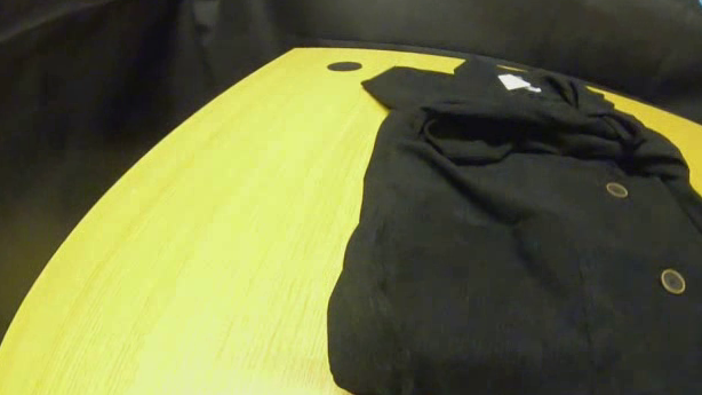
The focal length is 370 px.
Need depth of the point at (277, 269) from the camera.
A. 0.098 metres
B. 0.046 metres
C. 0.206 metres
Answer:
C.
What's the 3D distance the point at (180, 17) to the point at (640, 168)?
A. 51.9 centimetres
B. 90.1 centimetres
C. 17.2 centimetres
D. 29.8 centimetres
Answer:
B.
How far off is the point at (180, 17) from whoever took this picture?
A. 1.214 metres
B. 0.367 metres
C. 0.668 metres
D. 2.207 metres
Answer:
C.
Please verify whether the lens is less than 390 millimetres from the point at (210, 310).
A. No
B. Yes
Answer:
B.
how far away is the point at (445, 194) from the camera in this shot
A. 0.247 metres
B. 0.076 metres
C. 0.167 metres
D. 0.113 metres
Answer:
A.
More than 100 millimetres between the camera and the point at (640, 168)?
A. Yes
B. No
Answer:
A.
